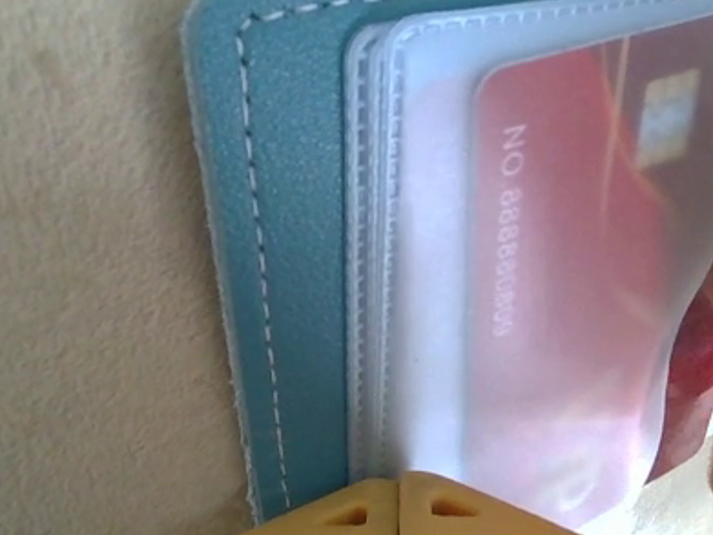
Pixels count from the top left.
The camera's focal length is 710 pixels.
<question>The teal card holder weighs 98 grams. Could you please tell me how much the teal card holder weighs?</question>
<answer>98 grams</answer>
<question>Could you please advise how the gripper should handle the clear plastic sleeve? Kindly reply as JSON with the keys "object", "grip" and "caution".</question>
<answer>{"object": "clear plastic sleeve", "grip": "pinch lightly near an edge", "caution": "avoid creasing or tearing the thin plastic"}</answer>
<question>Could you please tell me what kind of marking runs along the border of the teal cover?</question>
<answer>A line of light stitching</answer>
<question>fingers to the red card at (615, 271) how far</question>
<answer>That's about 4.2 cm.</answer>
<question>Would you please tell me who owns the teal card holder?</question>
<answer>I'm sorry, but the photo doesn't show who owns the card holder.</answer>
